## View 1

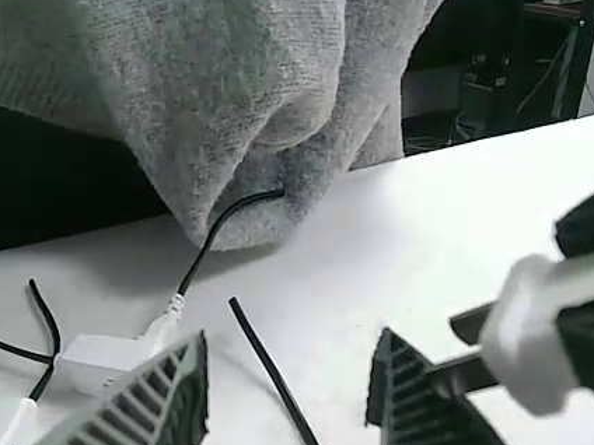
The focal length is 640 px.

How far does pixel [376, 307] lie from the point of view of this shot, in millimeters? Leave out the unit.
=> 323
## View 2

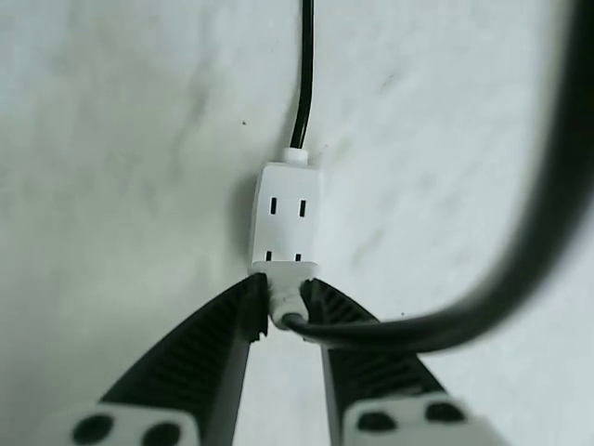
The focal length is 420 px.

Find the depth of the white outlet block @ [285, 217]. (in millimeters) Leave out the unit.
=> 163
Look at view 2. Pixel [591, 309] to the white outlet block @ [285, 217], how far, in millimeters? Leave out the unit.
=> 146
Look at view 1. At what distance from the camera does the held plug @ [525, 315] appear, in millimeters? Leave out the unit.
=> 86
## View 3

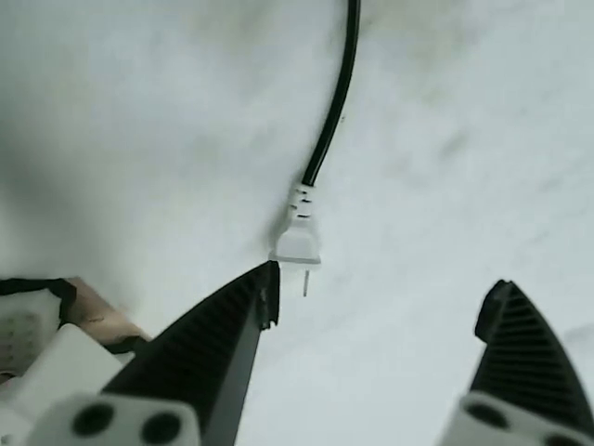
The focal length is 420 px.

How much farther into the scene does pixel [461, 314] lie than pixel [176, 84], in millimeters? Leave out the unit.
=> 47
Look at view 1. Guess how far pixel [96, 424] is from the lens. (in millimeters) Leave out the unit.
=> 100
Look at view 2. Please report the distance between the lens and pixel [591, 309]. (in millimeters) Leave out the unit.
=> 190
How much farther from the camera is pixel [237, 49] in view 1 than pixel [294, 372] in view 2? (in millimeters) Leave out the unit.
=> 126
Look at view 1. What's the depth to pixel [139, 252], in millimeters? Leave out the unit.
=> 355
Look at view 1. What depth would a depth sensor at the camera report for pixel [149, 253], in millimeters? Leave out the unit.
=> 354
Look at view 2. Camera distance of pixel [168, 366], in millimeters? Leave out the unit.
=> 90
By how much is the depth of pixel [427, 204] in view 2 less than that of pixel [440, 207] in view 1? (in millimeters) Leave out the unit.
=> 216
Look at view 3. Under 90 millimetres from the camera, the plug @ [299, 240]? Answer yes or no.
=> no
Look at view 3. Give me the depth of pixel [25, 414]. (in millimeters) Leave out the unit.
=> 158
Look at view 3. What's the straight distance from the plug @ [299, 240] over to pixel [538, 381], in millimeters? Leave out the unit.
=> 125
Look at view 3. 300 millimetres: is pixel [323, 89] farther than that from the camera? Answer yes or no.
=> no
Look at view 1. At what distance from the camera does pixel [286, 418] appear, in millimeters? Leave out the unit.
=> 263
